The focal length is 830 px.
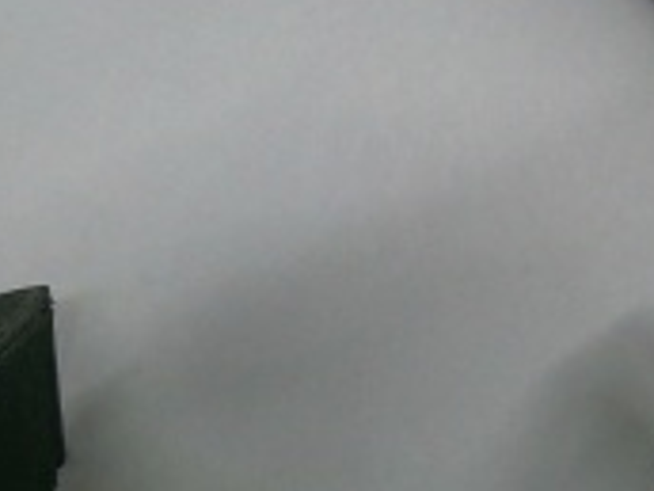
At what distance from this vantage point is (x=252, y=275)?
0.380ft

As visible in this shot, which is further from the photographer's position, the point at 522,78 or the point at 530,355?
the point at 522,78

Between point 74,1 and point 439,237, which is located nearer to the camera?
point 439,237

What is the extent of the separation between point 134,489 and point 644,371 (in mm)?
69

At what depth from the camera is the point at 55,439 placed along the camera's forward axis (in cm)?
9.7

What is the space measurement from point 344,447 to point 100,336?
0.04 metres

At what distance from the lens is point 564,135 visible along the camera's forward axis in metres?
0.13

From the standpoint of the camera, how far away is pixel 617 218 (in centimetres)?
12.3

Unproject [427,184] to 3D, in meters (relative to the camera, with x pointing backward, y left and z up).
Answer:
(-0.125, -0.015, 0.009)

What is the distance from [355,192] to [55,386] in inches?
2.06

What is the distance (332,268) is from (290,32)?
45mm

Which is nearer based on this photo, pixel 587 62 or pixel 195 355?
pixel 195 355

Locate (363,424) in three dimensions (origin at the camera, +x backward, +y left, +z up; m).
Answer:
(-0.106, -0.005, -0.023)

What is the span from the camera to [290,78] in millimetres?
134

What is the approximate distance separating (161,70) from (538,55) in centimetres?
6.2

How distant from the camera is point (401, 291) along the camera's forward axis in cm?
11.6

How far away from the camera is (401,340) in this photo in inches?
4.41

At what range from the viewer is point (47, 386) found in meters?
0.09

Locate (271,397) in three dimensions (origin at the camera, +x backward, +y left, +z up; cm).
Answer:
(-10.7, 0.7, -2.0)

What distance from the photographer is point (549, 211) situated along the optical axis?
12.3cm
